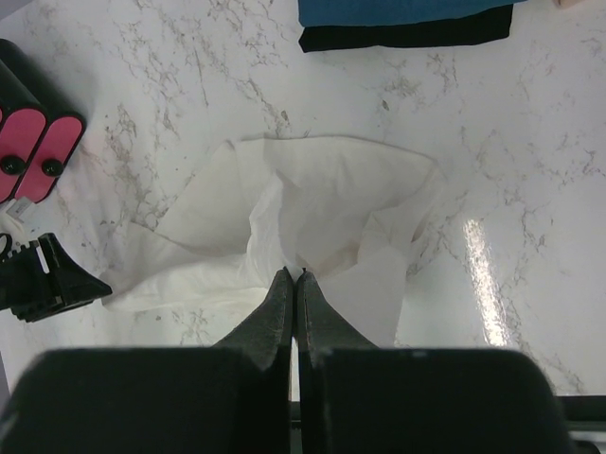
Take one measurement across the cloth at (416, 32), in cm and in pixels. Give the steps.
Real size ≈ 22.5 cm
Edges: (301, 46), (510, 22)
Size in the image = sqrt((510 - 301)^2 + (46 - 22)^2) = 210 px
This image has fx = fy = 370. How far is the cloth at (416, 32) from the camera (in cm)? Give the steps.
Depth = focal length * real size / size in the image = 370 * 22.5 / 210 = 39.6 cm
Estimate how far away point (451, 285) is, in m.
0.43
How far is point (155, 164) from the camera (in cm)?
56.0
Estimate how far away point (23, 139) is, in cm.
52.9
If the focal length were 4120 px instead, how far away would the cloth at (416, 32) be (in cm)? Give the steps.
Depth = focal length * real size / size in the image = 4120 * 22.5 / 210 = 441.4 cm
